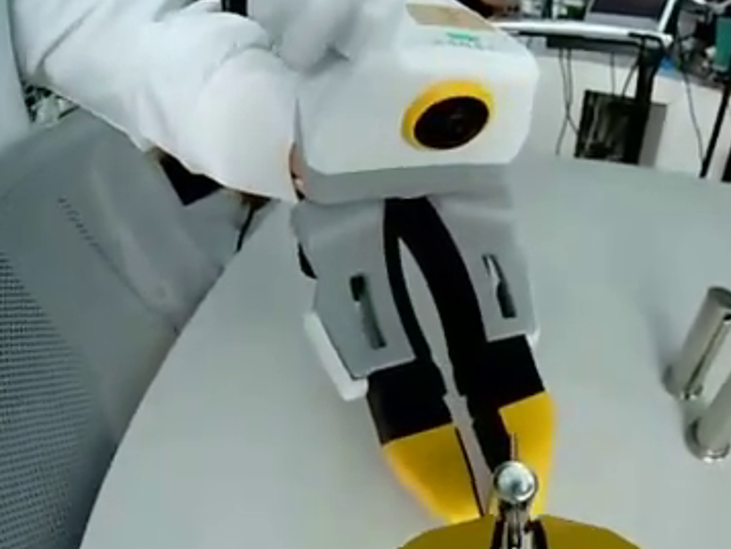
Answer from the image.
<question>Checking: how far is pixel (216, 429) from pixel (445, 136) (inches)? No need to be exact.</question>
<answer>~7 inches</answer>
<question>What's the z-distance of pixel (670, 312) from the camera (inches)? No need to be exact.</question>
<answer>~9 inches</answer>
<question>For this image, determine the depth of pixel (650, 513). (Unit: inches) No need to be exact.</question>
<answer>~5 inches</answer>
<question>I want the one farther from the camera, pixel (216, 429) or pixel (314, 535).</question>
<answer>pixel (216, 429)</answer>
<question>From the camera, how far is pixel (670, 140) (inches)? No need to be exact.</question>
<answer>~61 inches</answer>
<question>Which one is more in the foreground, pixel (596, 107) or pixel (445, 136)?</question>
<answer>pixel (445, 136)</answer>
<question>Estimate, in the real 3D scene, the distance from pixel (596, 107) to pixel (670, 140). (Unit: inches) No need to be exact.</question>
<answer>~24 inches</answer>
